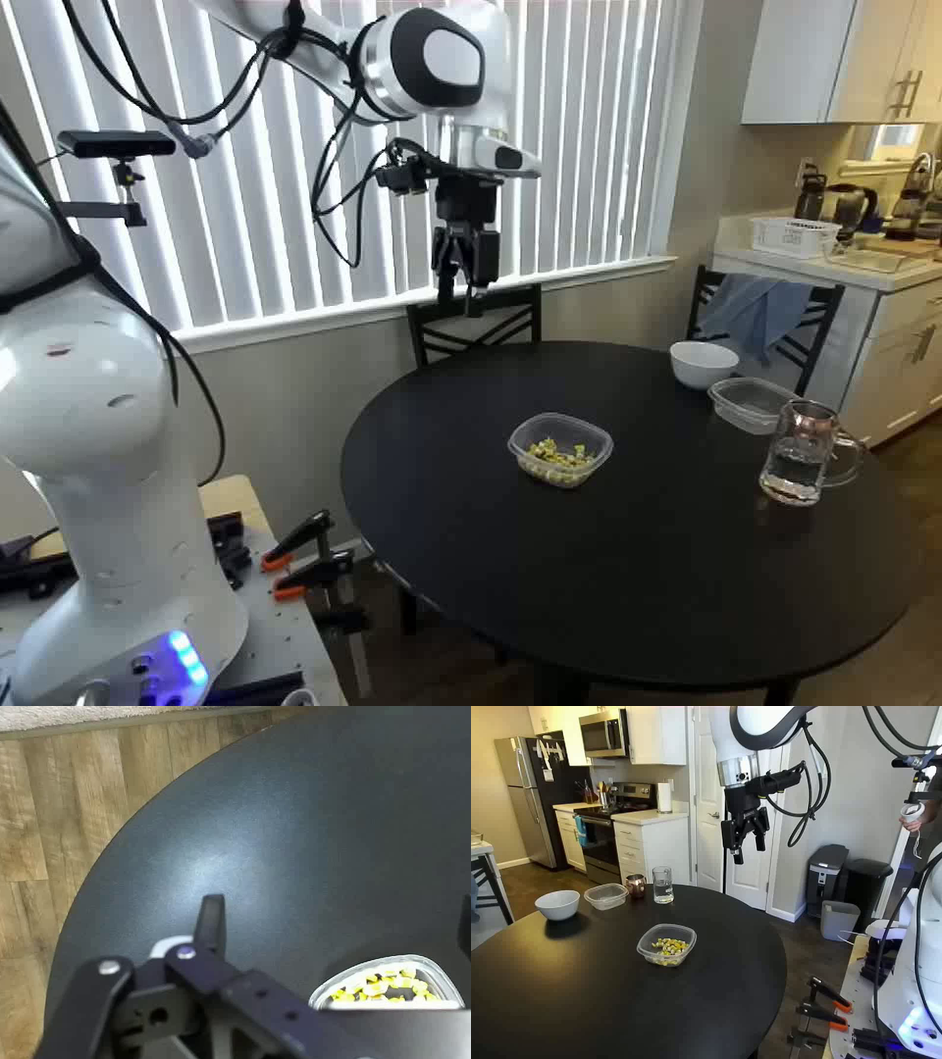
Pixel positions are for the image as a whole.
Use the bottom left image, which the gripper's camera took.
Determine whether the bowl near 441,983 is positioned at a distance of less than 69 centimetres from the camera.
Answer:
yes
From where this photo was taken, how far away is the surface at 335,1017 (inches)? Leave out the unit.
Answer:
3.6
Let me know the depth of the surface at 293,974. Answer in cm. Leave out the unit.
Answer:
54.7
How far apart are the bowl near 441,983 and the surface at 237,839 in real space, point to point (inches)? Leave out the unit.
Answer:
11.8
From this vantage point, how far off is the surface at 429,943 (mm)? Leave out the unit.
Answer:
508
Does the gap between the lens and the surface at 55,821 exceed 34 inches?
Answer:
yes
